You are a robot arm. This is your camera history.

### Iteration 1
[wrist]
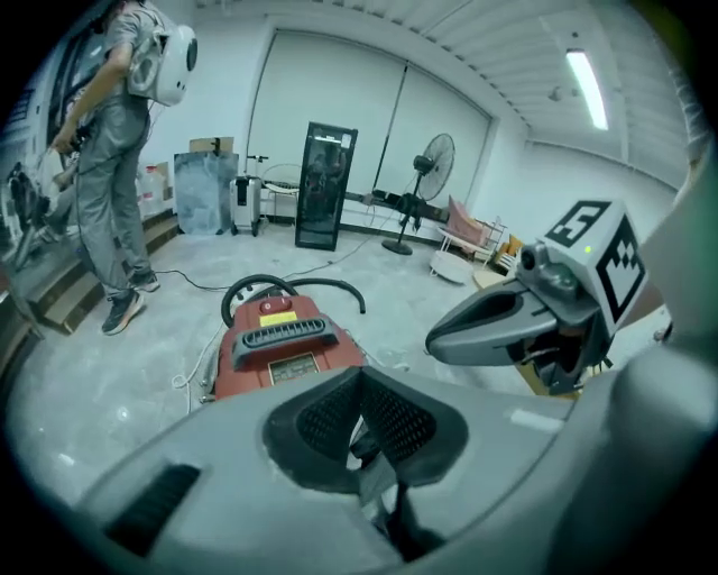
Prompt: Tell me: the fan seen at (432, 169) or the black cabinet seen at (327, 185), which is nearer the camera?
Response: That would be the black cabinet.

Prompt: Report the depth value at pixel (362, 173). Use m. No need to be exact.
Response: 2.2 m.

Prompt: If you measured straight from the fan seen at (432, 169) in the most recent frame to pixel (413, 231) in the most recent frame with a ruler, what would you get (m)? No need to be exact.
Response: Just about 1.1 m.

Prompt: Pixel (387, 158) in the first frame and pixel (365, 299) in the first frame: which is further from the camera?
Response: The farther one is pixel (387, 158) in the first frame.


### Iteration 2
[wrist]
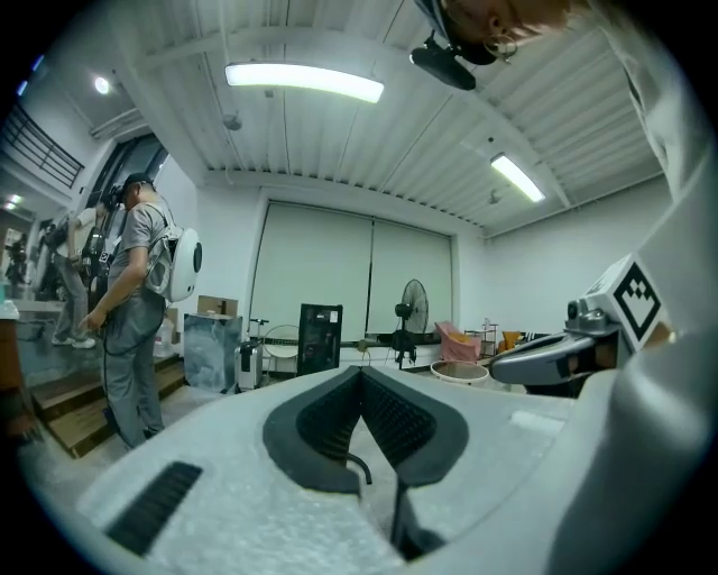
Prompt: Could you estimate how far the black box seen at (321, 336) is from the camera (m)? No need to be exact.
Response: Somewhere near 1.5 m.

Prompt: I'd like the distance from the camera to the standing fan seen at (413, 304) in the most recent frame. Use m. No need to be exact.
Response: About 2.1 m from the camera.

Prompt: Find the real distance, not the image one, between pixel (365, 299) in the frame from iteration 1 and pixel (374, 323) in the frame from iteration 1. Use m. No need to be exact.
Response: Roughly 0.2 m.

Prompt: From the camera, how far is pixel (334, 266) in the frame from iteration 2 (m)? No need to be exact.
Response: Pixel (334, 266) in the frame from iteration 2 sits about 2.6 m away.

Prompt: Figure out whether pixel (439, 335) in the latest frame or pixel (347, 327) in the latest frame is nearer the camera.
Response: Looks like pixel (347, 327) in the latest frame.

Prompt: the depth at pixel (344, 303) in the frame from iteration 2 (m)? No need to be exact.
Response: Roughly 2.6 m.

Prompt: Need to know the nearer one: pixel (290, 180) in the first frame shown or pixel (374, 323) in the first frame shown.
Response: Pixel (374, 323) in the first frame shown is closer to the camera.

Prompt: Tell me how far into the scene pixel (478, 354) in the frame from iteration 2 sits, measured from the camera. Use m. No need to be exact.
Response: 2.2 m.

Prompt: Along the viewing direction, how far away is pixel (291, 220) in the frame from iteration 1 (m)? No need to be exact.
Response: The camera is 2.0 m from pixel (291, 220) in the frame from iteration 1.

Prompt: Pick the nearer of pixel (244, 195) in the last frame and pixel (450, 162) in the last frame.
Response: Should be pixel (450, 162) in the last frame.

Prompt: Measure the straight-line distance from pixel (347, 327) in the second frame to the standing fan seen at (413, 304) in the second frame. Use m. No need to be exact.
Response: About 1.1 m.

